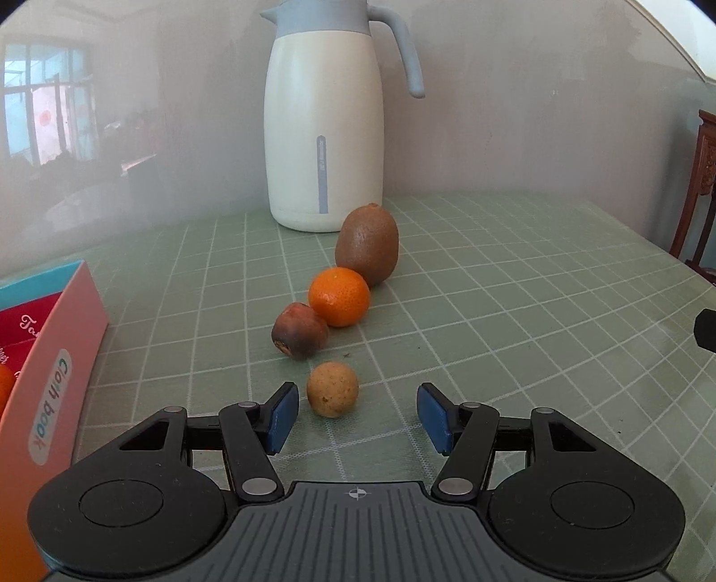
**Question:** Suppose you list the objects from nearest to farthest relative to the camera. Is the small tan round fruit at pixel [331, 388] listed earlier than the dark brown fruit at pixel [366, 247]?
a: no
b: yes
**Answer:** b

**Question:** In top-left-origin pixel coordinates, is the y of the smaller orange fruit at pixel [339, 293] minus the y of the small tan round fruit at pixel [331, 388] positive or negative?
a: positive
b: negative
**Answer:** b

